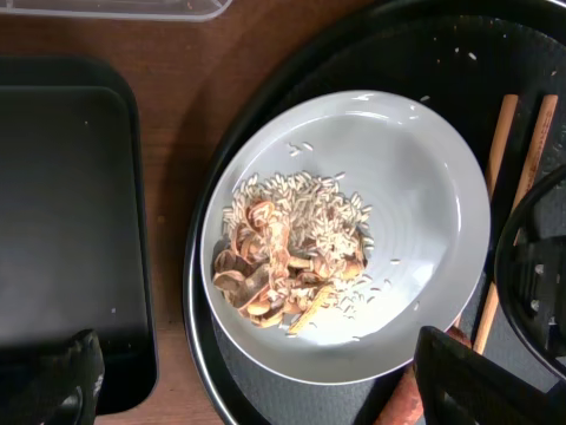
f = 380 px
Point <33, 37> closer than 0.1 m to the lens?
nope
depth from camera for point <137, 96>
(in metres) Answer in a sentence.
Point <137, 96> has a depth from the camera of 0.211 m.
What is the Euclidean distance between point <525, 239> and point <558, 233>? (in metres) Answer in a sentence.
Taking depth into account, point <525, 239> and point <558, 233> are 0.029 m apart.
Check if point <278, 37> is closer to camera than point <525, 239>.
yep
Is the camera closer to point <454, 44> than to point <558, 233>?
yep
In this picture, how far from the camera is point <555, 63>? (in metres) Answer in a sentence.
Point <555, 63> sits 0.261 m from the camera.
